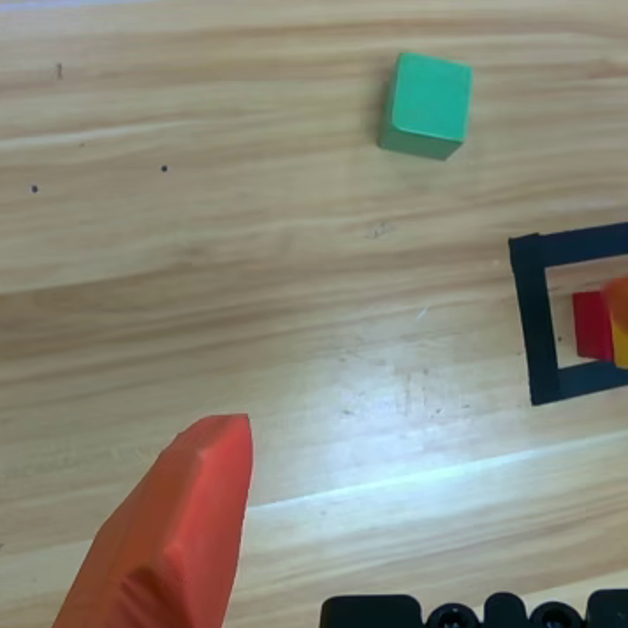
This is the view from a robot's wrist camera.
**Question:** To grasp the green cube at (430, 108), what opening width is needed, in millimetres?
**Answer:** ~46 mm

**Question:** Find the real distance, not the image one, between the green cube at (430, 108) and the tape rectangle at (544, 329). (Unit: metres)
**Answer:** ~0.15 m

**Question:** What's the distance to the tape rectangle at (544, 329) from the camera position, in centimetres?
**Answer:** ~43 cm

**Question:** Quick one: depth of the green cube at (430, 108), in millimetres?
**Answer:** ~360 mm

